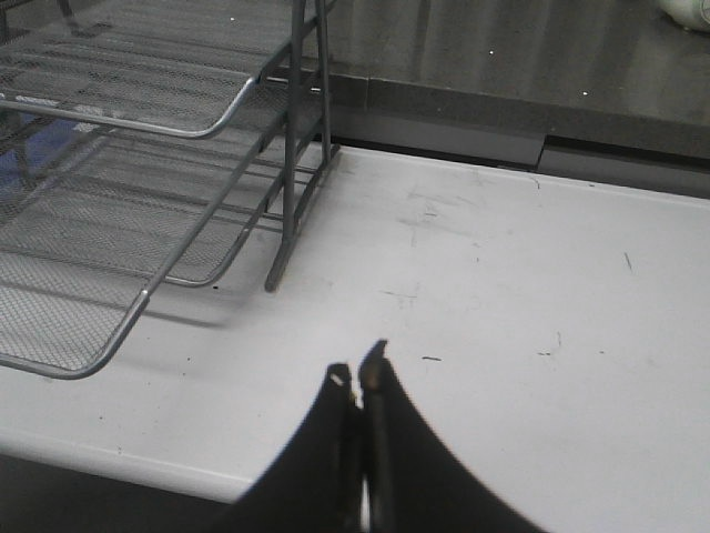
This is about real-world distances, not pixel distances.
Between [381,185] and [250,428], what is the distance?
14.04 inches

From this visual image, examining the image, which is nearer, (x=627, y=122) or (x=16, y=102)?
(x=16, y=102)

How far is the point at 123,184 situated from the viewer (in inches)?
23.13

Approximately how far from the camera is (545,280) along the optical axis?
1.759ft

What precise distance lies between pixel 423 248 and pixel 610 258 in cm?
19.6

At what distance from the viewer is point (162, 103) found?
1.363 feet

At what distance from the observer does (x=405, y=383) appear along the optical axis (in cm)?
42.1

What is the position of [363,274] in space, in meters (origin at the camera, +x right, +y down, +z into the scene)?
(0.011, 0.020, 0.522)

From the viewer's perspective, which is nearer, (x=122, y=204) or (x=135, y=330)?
(x=135, y=330)

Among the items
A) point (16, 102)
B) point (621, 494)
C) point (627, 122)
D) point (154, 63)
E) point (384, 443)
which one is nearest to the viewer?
point (384, 443)

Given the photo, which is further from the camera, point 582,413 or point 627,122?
point 627,122

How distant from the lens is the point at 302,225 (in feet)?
1.90

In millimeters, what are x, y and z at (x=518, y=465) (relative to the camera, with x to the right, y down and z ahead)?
(113, 143, 373)

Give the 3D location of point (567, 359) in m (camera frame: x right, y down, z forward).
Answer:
(0.178, 0.087, 0.454)

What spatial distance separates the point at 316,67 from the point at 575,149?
336mm

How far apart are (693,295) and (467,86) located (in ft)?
1.10

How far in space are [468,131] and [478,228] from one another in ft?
0.50

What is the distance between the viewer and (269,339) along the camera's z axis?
446mm

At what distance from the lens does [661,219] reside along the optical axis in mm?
642

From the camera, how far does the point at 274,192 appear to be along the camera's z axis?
495mm

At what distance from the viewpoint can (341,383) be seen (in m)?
0.10

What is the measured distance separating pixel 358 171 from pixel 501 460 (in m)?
0.40

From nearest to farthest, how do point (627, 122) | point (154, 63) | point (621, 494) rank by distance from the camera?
point (621, 494)
point (154, 63)
point (627, 122)
